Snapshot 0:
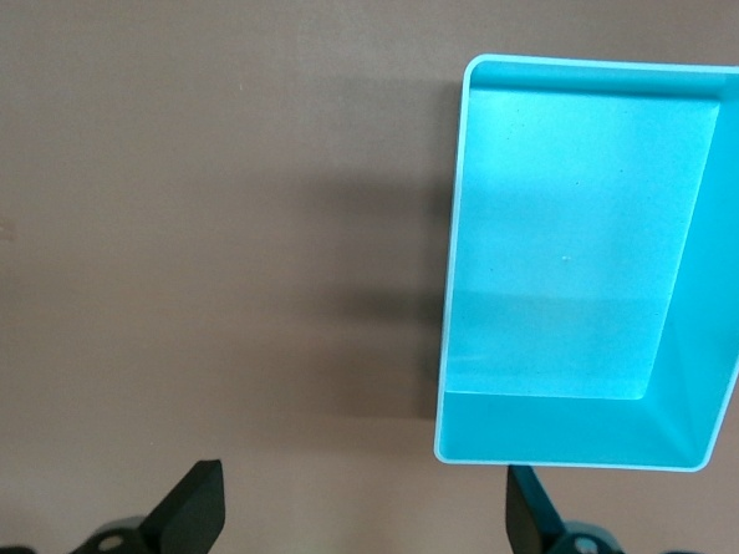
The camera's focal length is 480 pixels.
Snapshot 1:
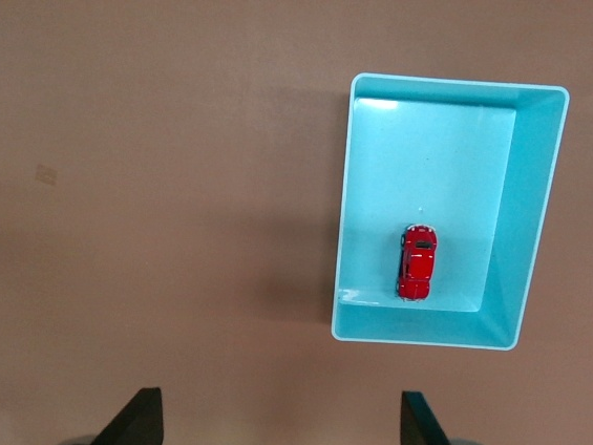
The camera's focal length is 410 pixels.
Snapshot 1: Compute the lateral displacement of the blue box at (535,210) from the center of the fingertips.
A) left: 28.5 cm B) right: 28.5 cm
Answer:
B)
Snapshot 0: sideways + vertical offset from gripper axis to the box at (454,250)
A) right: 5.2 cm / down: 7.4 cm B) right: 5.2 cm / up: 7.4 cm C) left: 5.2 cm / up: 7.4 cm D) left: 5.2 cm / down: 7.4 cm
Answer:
B)
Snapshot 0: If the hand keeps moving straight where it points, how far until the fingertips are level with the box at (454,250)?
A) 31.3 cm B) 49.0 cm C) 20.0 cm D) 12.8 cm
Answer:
C)
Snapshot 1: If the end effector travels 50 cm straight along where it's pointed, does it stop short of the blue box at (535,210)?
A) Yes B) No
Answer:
B)
